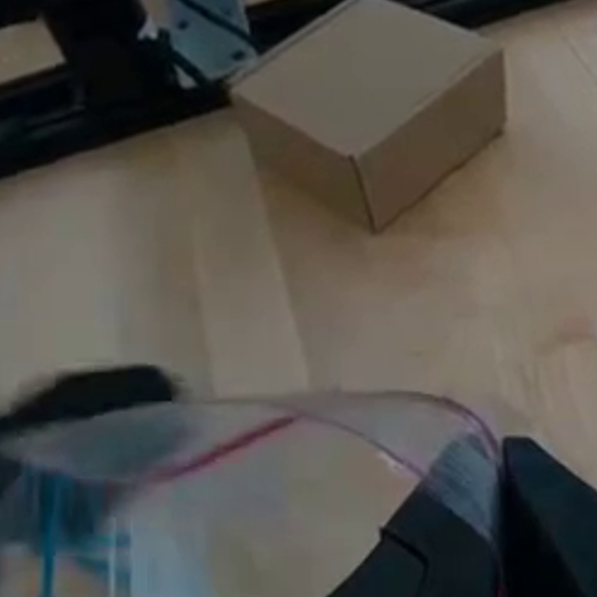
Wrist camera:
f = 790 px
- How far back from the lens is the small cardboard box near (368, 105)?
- That's 38.8cm.
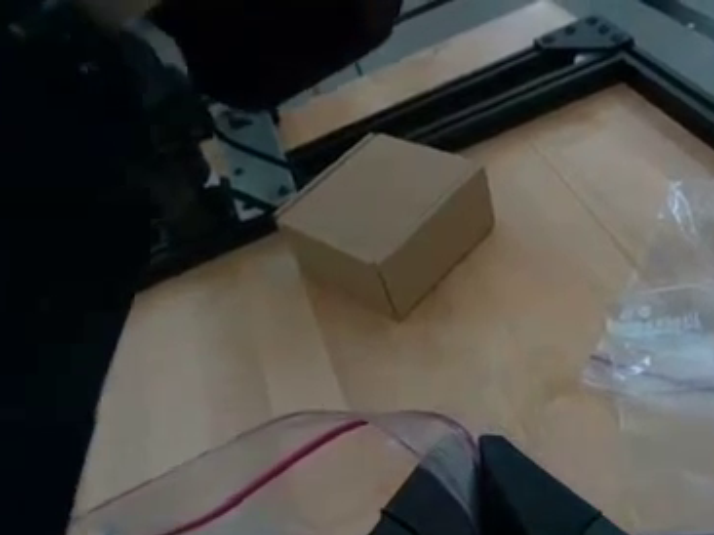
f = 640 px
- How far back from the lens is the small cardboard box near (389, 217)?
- That's 40.2cm.
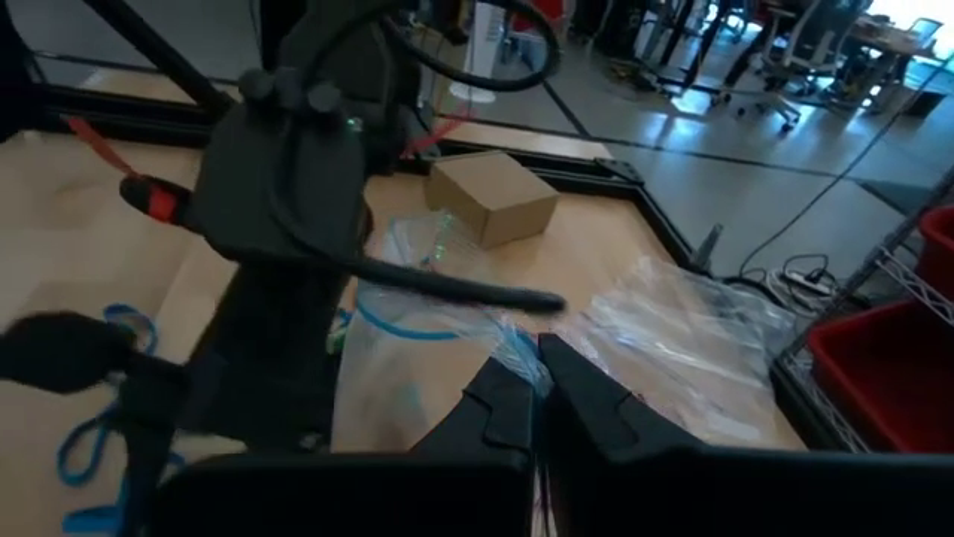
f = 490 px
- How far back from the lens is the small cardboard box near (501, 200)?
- That's 50.3cm.
